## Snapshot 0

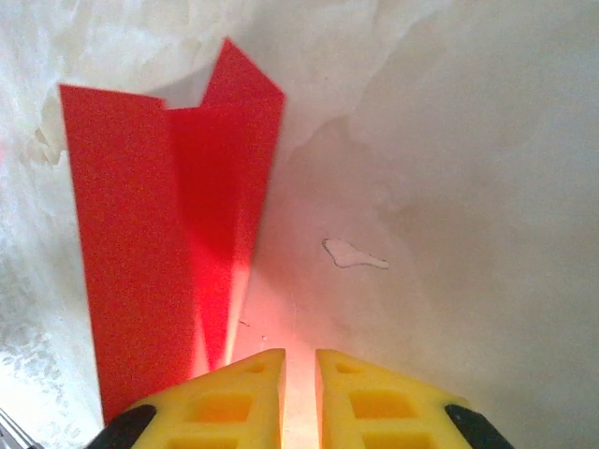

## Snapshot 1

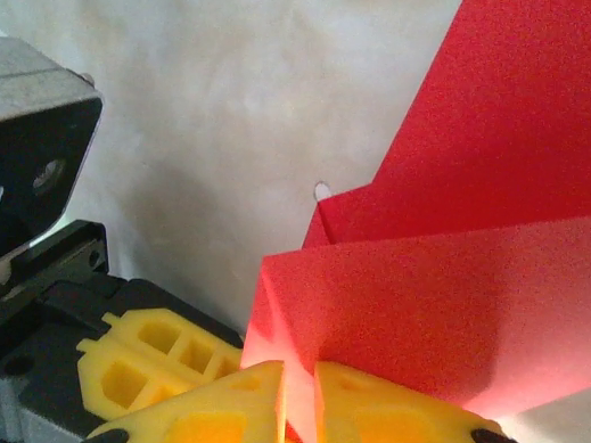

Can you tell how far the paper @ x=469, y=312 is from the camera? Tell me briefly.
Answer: Depth: 6.9 cm.
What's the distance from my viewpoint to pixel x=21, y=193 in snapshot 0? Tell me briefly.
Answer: 22.2 cm.
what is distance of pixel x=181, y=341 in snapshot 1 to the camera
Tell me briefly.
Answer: 12.5 cm, roughly.
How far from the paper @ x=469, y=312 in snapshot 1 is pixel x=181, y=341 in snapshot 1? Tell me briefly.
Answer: Straight line: 8.3 cm.
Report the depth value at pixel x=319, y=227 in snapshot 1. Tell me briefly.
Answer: The camera is 11.1 cm from pixel x=319, y=227 in snapshot 1.
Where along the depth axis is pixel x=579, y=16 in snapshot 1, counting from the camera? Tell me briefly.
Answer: Roughly 6.7 cm from the viewpoint.
